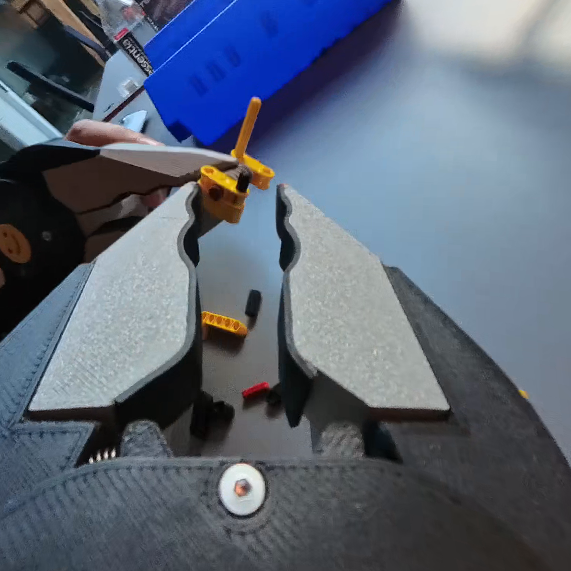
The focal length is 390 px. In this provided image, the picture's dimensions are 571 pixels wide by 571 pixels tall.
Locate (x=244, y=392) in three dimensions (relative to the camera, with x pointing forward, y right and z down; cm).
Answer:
(21.4, -2.4, 5.4)

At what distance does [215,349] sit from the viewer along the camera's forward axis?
0.815ft

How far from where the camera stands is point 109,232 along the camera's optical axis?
19.0cm

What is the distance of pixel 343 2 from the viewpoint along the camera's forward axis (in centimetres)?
35.8

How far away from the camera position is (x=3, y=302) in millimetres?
214

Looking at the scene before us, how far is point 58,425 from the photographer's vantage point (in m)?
0.062

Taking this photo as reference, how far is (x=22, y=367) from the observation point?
68mm

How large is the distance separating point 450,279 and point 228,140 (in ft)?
0.987

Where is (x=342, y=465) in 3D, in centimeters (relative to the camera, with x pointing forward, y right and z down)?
(5.8, 0.7, 2.3)

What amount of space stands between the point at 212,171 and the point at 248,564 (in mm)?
136

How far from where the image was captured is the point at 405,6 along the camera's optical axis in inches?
14.00

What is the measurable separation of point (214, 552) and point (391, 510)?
0.022 meters

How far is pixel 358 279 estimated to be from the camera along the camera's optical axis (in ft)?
0.308

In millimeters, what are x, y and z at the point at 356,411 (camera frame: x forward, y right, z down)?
(70, 11, 20)

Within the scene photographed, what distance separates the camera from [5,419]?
6.1 centimetres
